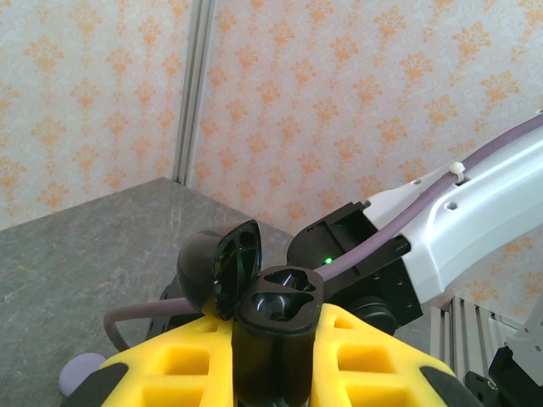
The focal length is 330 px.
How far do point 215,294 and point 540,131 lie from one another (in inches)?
9.00

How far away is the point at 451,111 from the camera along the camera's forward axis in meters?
0.608

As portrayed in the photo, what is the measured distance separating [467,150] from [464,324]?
1.067 feet

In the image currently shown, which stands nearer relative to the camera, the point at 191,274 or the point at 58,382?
the point at 191,274

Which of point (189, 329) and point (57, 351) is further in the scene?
point (57, 351)

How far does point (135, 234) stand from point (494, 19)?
0.728 m

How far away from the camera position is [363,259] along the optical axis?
191mm

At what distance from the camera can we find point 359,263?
191 millimetres

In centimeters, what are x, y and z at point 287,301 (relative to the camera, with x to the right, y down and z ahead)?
(0.5, 2.5, 8.7)

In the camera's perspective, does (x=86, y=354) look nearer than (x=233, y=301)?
No

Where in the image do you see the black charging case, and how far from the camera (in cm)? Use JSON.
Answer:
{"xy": [273, 360], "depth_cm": 7.5}

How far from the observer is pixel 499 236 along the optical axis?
0.657 feet

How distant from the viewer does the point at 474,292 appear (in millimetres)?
681

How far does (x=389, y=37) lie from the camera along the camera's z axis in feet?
2.031

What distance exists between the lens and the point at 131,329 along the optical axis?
44.4cm

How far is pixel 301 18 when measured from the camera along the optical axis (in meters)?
0.677

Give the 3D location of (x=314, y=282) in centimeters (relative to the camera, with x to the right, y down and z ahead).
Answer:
(1.3, 2.2, 9.5)

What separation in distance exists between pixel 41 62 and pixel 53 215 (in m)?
0.272
